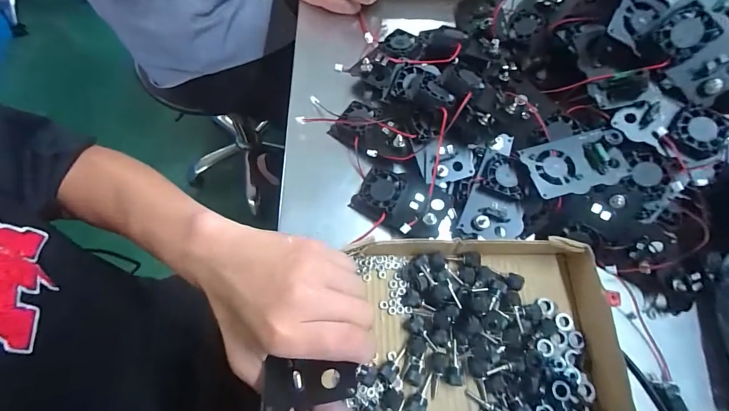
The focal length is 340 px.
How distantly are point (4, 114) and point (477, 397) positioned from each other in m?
0.429

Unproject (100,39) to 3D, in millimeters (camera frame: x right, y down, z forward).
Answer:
(-1099, -691, 1404)

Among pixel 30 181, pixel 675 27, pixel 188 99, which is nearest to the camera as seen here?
pixel 30 181

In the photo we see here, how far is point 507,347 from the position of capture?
0.956 feet

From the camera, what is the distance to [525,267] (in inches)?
13.06

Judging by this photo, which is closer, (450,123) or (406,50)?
(450,123)

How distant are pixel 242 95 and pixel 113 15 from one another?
0.763 feet

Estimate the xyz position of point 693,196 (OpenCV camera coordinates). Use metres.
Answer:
(0.333, -0.009, 0.342)

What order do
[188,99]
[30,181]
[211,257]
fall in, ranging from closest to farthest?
[211,257], [30,181], [188,99]

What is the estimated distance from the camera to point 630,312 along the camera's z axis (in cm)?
33.3

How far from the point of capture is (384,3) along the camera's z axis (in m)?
0.464

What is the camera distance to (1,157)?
0.237m

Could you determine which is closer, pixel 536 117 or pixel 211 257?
pixel 211 257

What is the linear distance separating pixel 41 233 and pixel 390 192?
28.6 centimetres

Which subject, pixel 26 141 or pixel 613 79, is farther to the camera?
pixel 613 79

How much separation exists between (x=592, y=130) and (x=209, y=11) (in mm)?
574

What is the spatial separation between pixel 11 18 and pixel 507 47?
1780 millimetres

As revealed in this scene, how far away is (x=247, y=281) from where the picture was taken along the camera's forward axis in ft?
0.674

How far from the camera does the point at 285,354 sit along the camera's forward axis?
0.189 m

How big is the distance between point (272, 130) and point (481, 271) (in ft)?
3.085

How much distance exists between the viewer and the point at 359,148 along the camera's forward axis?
1.207 ft

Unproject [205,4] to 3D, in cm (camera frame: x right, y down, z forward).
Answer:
(-25.3, -32.0, 53.8)

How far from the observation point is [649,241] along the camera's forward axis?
1.066 ft
